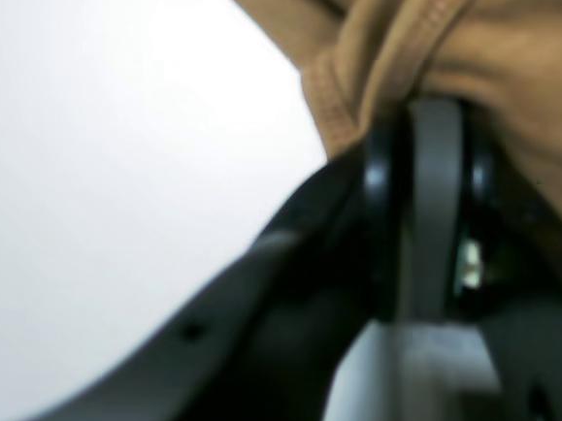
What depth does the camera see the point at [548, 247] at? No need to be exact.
0.07 metres

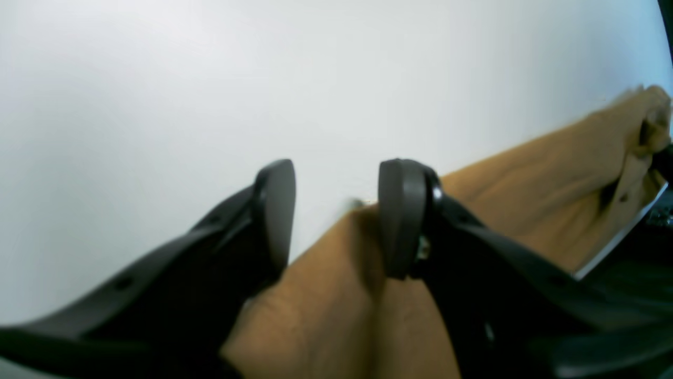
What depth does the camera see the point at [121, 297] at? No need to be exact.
0.05 metres

